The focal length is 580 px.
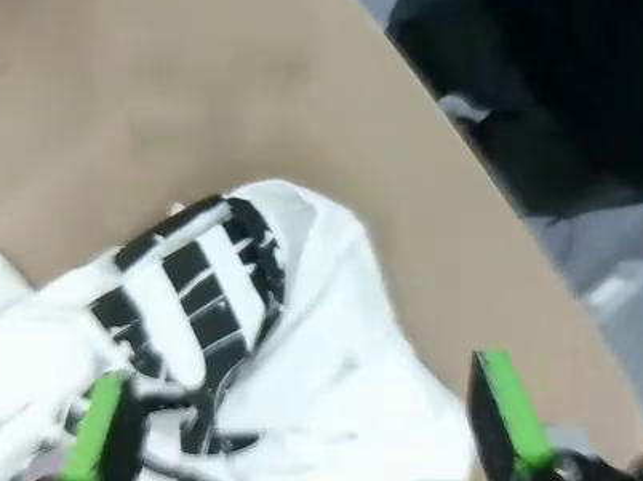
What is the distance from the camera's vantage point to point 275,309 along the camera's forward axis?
0.258 metres

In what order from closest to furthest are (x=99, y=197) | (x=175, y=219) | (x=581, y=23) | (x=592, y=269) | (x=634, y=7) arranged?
(x=175, y=219)
(x=99, y=197)
(x=634, y=7)
(x=581, y=23)
(x=592, y=269)

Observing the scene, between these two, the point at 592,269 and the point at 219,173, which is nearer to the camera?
the point at 219,173

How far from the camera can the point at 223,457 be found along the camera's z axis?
0.890ft

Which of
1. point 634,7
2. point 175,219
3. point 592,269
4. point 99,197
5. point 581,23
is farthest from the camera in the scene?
point 592,269

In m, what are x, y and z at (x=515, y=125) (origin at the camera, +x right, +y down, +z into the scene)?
(0.190, -0.112, 0.542)

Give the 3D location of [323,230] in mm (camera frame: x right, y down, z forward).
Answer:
(1, -4, 275)

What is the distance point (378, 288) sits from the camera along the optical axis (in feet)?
0.960

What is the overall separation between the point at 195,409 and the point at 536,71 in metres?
0.382

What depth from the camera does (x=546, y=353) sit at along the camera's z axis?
1.205 feet

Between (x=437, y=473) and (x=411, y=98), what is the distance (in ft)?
0.714

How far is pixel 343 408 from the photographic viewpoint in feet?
0.926

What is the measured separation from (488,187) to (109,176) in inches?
8.88

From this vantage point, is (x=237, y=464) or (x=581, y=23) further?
(x=581, y=23)

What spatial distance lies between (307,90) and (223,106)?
0.049 meters

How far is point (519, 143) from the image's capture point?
21.79 inches

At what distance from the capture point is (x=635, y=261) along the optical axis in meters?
1.388

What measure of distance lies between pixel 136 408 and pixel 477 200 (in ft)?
0.877

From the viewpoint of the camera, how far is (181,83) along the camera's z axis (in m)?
0.312

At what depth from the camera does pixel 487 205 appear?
353mm

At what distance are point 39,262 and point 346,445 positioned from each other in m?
0.193

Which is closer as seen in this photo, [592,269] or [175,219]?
[175,219]

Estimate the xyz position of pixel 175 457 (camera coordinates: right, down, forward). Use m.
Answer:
(-0.071, 0.105, 0.264)
